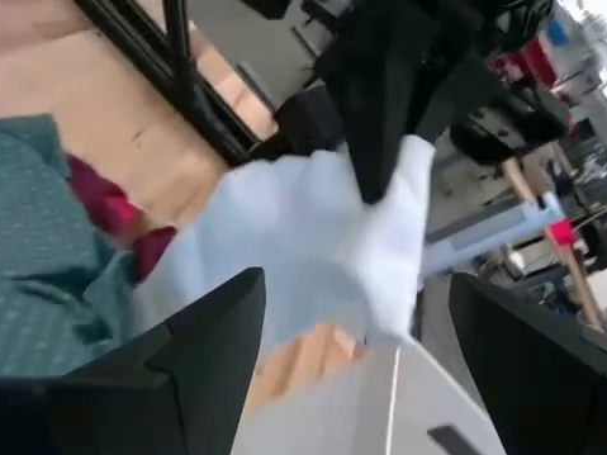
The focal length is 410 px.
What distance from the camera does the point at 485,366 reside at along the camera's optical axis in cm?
8.8

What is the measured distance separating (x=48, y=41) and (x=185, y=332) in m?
0.493

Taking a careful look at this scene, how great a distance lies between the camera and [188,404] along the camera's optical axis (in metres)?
0.066

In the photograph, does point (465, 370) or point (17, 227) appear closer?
point (17, 227)

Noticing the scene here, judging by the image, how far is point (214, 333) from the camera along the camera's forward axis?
7.6 centimetres

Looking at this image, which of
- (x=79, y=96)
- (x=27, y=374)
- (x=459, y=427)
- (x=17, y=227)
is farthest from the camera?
(x=79, y=96)

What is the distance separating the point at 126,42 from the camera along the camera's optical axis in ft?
1.659

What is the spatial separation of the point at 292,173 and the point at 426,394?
0.208 metres

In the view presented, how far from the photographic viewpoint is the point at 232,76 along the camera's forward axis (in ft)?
2.198

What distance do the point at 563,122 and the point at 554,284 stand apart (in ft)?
11.576

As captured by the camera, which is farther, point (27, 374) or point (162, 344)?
point (27, 374)

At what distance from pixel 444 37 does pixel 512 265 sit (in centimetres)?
393.5

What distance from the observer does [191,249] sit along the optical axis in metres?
0.190

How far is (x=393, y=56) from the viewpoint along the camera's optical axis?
0.166 m

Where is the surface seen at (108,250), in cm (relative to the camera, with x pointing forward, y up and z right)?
(27.2, -1.5, -12.8)

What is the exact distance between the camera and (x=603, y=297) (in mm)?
2786

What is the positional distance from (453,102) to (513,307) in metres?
0.113

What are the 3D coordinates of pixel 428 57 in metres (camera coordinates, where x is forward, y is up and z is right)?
(0.174, 0.072, 0.054)

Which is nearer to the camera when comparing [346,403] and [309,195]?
[309,195]

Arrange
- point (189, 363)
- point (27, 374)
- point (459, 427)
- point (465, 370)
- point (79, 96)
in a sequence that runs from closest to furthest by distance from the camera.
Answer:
point (189, 363) < point (27, 374) < point (459, 427) < point (79, 96) < point (465, 370)

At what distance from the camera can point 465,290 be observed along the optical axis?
97 mm

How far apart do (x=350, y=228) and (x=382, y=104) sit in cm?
5.1

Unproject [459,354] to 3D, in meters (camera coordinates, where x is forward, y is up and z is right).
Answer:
(2.592, -0.808, 0.996)
